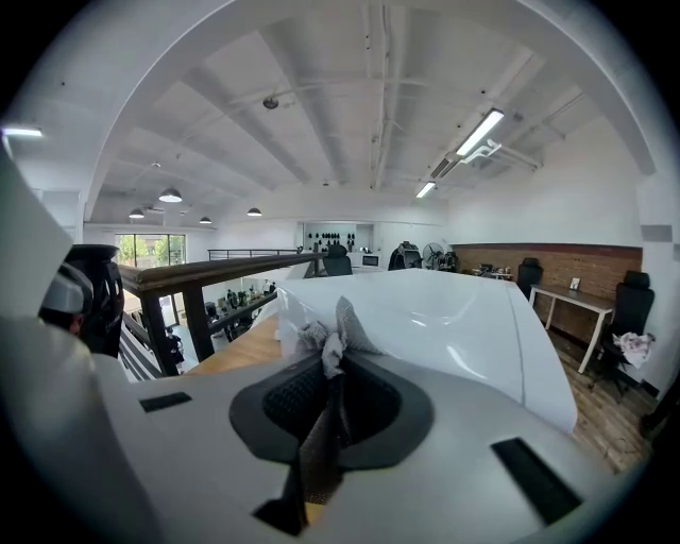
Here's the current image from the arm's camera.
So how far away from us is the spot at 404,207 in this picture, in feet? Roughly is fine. 17 ft.
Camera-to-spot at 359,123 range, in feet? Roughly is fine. 8 ft.
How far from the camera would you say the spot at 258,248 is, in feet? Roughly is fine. 18 ft.
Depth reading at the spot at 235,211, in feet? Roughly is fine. 18 ft.
